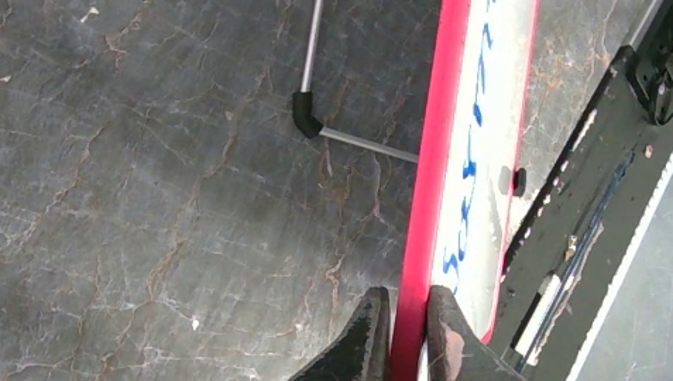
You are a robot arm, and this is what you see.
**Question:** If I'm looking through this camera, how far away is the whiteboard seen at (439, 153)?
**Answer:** Somewhere near 13 cm.

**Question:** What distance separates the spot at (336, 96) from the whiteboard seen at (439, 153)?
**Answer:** Around 23 cm, point to point.

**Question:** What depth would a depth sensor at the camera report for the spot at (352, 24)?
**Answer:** Looks like 36 cm.

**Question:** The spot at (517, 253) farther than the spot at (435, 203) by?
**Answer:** It's 30 cm deeper.

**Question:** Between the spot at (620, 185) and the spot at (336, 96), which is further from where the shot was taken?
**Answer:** I'd go with the spot at (620, 185).

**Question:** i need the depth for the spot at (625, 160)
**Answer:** It's roughly 50 cm from the lens.

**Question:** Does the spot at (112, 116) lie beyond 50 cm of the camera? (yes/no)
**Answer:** No

